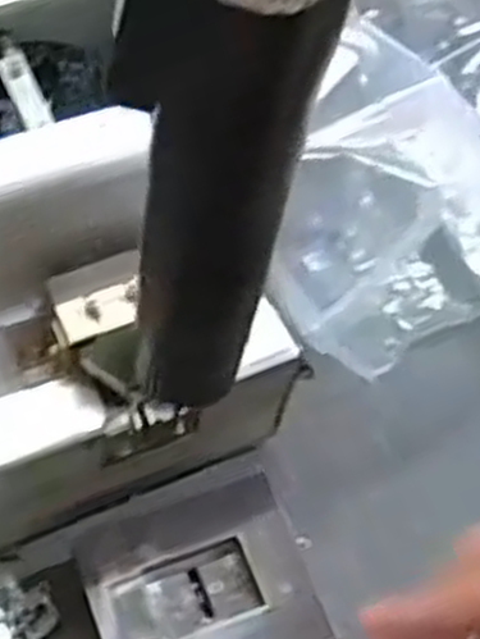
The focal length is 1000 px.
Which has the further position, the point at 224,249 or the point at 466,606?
the point at 466,606

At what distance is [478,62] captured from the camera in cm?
50.4

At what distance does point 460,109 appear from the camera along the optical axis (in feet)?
1.519

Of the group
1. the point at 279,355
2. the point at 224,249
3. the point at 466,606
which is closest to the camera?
the point at 224,249

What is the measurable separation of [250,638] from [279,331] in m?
0.110

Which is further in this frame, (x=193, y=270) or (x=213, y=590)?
(x=213, y=590)

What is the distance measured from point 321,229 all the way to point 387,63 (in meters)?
0.083

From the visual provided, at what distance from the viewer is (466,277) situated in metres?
0.474

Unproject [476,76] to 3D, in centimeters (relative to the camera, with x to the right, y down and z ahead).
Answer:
(11.8, -12.2, 50.6)

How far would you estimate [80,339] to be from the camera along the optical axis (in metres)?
0.333

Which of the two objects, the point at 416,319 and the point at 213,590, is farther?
the point at 416,319

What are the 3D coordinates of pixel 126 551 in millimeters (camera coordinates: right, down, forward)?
(-43, 85, 381)

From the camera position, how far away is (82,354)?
1.100 feet

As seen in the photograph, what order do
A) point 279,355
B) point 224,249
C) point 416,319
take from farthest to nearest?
point 416,319 → point 279,355 → point 224,249

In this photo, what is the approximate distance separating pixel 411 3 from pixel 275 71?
13.73 inches

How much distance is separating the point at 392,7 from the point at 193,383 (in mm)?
307

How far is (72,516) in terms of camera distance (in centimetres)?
40.5

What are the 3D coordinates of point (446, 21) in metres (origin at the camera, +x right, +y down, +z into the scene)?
(0.105, -0.153, 0.514)

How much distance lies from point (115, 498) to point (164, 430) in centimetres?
5.7

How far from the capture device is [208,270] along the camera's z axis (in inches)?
10.27

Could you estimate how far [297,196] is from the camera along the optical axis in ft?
1.597

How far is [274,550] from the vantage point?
38.8 centimetres

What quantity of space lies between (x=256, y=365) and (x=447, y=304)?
13.7cm
